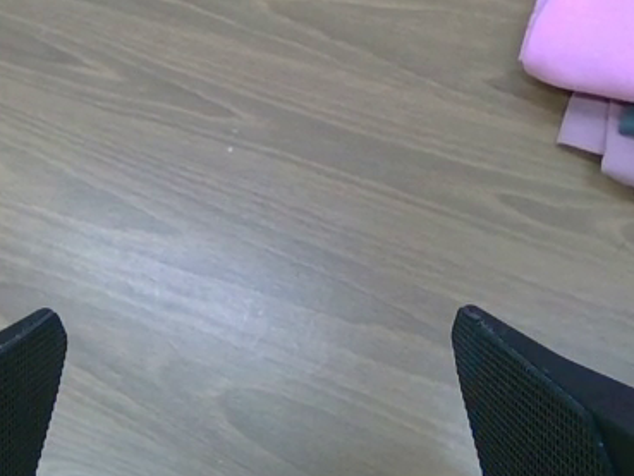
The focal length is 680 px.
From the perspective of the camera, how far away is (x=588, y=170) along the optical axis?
0.329m

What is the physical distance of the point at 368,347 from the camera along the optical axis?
0.320m

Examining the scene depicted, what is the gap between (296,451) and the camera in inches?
12.23

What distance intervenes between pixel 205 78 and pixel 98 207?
0.309ft

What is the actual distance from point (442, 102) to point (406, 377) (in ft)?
0.465

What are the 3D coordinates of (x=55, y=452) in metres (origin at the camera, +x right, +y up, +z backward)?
(-0.130, -0.107, -0.328)

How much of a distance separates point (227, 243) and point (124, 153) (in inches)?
3.30

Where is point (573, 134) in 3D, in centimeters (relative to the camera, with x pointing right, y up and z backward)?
(12.3, 5.0, -32.9)

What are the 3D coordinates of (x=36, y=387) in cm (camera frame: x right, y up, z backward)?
(-5.5, -3.0, -13.0)

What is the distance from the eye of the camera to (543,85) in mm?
346

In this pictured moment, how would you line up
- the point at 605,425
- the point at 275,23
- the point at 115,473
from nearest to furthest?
the point at 605,425
the point at 115,473
the point at 275,23

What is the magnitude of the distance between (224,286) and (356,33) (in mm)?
157

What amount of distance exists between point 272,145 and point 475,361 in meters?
0.241

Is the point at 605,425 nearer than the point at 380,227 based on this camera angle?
Yes

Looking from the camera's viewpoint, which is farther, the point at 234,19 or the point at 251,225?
the point at 234,19

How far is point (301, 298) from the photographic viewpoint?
13.08 inches

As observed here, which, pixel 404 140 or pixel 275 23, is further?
pixel 275 23

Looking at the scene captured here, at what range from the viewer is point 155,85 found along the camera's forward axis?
38.4 cm

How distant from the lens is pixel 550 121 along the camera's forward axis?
1.115 feet

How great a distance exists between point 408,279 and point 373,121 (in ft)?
0.285

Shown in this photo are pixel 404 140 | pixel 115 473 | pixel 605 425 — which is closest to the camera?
pixel 605 425

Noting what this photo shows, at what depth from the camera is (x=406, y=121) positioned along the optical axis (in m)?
0.352

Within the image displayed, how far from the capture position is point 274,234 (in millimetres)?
345
